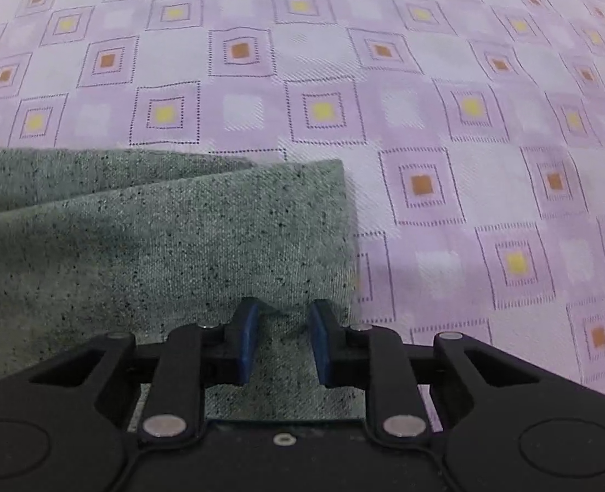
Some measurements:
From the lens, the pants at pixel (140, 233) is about 138mm away.
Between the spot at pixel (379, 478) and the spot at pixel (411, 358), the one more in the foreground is the spot at pixel (379, 478).
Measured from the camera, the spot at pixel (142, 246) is 138mm away.
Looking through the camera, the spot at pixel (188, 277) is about 139mm away.
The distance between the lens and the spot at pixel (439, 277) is 170mm.
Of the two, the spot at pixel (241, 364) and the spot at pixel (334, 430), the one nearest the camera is the spot at pixel (334, 430).
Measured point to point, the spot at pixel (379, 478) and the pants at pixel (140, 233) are 117mm apart.
